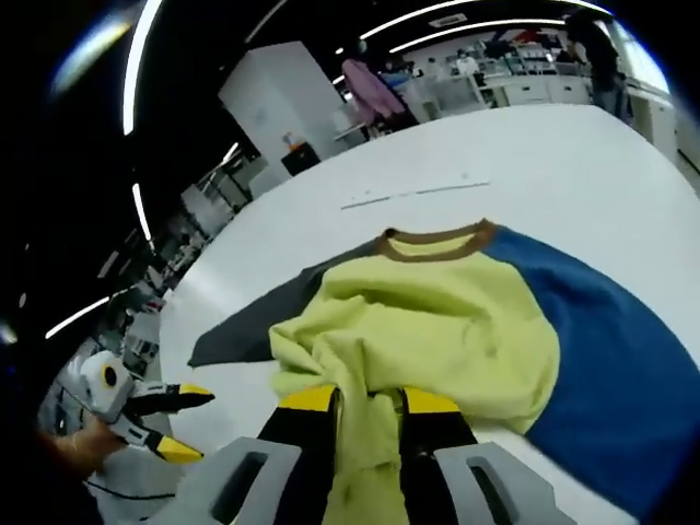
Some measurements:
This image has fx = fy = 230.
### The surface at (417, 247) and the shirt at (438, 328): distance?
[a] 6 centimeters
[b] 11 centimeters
[b]

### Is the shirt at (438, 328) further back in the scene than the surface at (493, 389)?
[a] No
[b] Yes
[b]

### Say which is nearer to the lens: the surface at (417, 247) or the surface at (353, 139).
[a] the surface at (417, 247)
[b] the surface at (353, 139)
[a]

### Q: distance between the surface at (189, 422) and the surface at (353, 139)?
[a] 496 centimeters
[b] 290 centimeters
[b]

